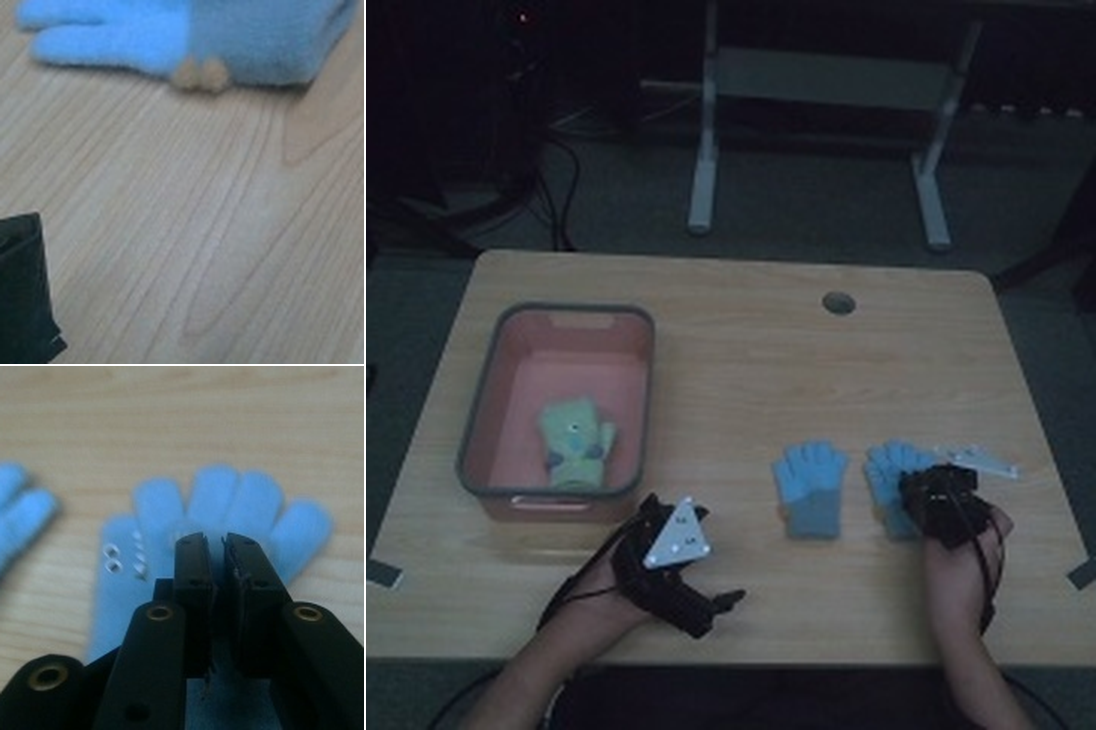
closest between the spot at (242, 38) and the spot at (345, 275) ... the spot at (345, 275)
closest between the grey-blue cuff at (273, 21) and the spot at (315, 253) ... the spot at (315, 253)
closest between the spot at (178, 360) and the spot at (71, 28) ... the spot at (178, 360)
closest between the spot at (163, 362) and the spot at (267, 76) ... the spot at (163, 362)
